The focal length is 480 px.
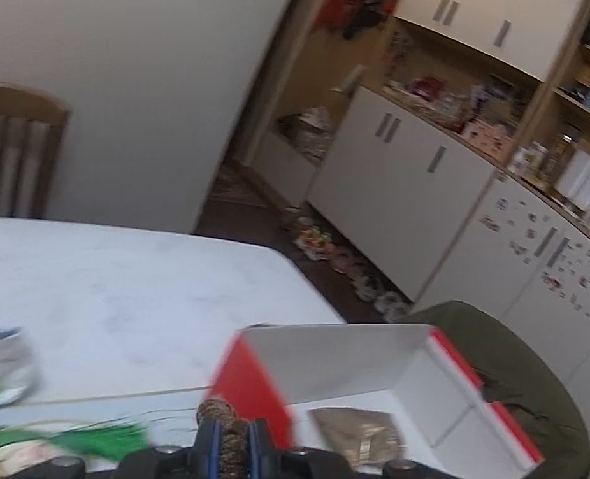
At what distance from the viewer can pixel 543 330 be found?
1.791 meters

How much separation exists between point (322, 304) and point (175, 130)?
85.9 cm

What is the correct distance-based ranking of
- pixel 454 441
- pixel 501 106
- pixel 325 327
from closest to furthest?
1. pixel 325 327
2. pixel 454 441
3. pixel 501 106

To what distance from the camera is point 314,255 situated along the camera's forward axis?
2.635 metres

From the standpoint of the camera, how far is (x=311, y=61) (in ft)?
10.177

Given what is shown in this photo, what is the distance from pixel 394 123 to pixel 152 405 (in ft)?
7.544

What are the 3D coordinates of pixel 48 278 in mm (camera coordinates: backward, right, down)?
(-481, -275, 36)

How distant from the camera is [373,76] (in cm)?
267.4

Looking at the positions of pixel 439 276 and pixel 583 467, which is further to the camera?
pixel 439 276

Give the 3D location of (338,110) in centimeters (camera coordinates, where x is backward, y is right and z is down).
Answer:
(-291.1, 27.9, -81.3)

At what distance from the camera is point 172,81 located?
1255 millimetres

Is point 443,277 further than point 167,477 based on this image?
Yes

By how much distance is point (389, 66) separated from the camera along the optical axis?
269.0 centimetres

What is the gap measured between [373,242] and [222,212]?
862 millimetres

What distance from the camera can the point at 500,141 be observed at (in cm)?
217.9

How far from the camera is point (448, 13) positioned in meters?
2.205

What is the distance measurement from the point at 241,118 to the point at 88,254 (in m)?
2.882
